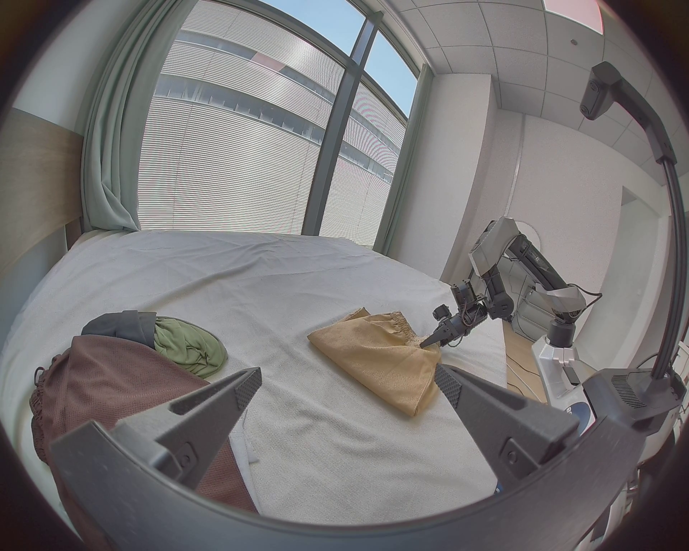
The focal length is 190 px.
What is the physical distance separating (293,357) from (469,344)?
537 millimetres

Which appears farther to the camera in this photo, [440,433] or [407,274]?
[407,274]

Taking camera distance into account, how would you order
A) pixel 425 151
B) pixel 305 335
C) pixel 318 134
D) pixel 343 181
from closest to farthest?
pixel 305 335 → pixel 318 134 → pixel 343 181 → pixel 425 151

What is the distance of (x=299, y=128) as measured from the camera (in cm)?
116.6

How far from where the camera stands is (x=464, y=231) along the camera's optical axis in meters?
2.050

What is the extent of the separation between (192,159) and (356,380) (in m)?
1.289

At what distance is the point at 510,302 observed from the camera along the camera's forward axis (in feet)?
1.109

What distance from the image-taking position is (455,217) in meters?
1.819

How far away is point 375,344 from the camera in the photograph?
0.372 meters

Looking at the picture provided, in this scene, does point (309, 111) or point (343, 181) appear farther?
point (343, 181)

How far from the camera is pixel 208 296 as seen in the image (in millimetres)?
401

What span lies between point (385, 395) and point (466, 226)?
2.383 metres

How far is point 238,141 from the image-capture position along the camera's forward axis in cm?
90.4

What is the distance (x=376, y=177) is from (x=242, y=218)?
1.462m

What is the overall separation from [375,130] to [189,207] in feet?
6.050

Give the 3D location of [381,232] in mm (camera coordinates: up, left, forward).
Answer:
(522, -448, 2179)

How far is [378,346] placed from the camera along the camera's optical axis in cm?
36.9

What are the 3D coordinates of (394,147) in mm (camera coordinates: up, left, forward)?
(1527, -600, 1914)

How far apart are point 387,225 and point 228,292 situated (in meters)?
2.002

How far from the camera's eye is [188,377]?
19.5cm

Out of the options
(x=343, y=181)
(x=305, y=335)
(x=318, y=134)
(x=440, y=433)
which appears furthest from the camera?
(x=343, y=181)

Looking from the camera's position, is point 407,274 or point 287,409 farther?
point 407,274

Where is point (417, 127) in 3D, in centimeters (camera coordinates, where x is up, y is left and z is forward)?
(179.7, -88.4, 178.6)
